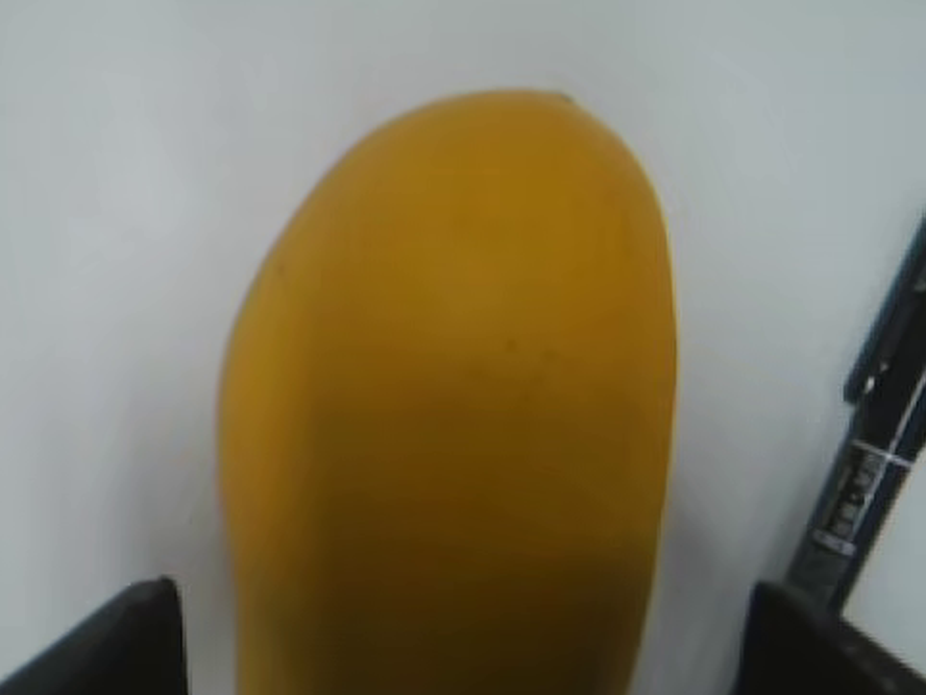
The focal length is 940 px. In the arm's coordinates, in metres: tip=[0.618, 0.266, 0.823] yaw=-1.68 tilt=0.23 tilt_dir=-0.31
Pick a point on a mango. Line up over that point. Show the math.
Mango: at (448, 479)
Where the gripper would land: (456, 649)
Offset right in the image ≈ -0.002 m
Offset up in the image ≈ 0.024 m
Image right, in the arm's axes = (cos(yaw), sin(yaw)) = (cos(-1.68), sin(-1.68)) = (-0.109, -0.994)
Image up, in the arm's axes = (-sin(yaw), cos(yaw)) = (0.994, -0.109)
Move = offset right × image right + offset up × image up = -0.002 × (-0.109, -0.994) + 0.024 × (0.994, -0.109) = (0.024, -0.001) m
Target = tip + move = (0.618, 0.266) + (0.024, -0.001) = (0.642, 0.265) m
Distance to move = √(0.024² + (-0.001)²) = 0.024 m
Lined up before moving (within 0.02 m)? 0.024 ≥ 0.02, so no
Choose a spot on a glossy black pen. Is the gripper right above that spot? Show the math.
Glossy black pen: at (871, 500)
Where the gripper would land: (456, 649)
Offset right in the image ≈ 0.071 m
Offset up in the image ≈ 0.010 m
Image right, in the arm's axes = (cos(yaw), sin(yaw)) = (cos(-1.68), sin(-1.68)) = (-0.109, -0.994)
Image up, in the arm's axes = (-sin(yaw), cos(yaw)) = (0.994, -0.109)
Move = offset right × image right + offset up × image up = 0.071 × (-0.109, -0.994) + 0.010 × (0.994, -0.109) = (0.002, -0.072) m
Target = tip + move = (0.618, 0.266) + (0.002, -0.072) = (0.620, 0.194) m
Distance to move = √(0.002² + (-0.072)²) = 0.072 m
Lined up (within 0.02 m)? 0.072 ≥ 0.02, so no
